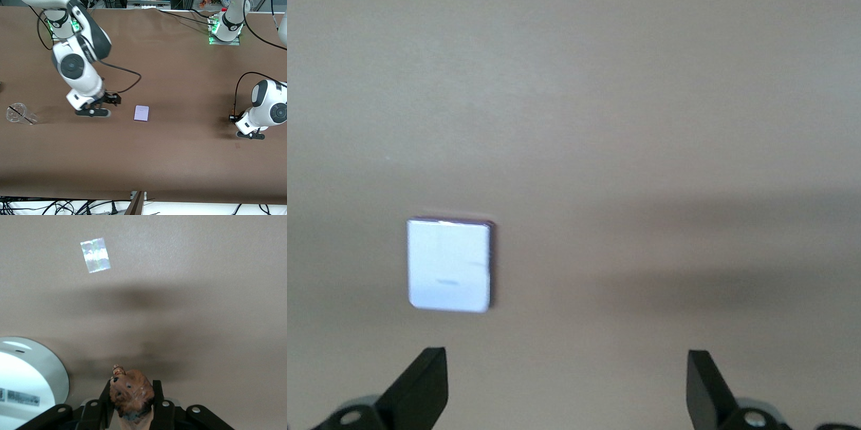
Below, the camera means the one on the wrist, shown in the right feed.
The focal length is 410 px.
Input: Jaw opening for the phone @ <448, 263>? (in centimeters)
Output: 7.8 centimeters or so.
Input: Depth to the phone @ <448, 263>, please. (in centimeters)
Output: That's 37.5 centimeters.
